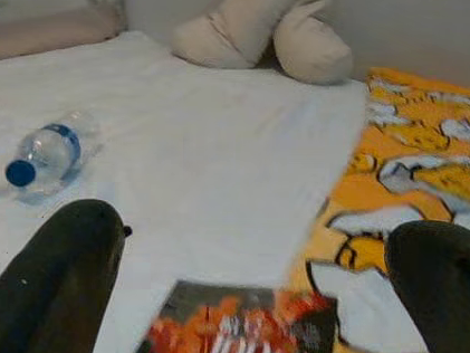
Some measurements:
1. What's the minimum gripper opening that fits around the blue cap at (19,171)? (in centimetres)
2.8
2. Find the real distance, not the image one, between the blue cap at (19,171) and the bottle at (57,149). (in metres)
0.060
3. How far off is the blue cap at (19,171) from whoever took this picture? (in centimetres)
48.1
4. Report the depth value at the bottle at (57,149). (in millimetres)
527
